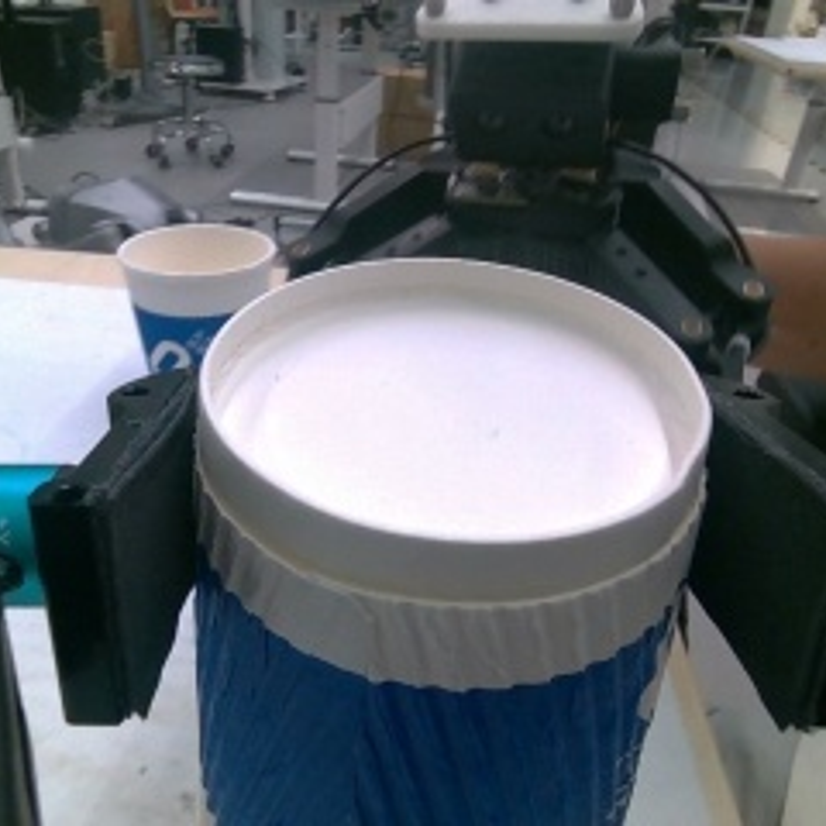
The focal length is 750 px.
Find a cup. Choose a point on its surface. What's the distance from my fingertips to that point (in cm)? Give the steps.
Where the fingertips would meet: at (428, 461), depth ≈ 11.4 cm
Cup: at (180, 301), depth ≈ 36.3 cm
Forward = object depth − fingertip depth = 36.3 − 11.4 = 24.9 cm
Right of the fingertips ≈ -9.9 cm
Down from the fingertips ≈ -6.2 cm
Distance = √(forward² + right² + down²) = √(24.9² + (-9.9)² + (-6.2)²) = 27.5 cm
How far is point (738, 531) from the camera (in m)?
0.089
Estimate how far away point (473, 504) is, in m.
0.080
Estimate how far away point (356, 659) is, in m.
0.076
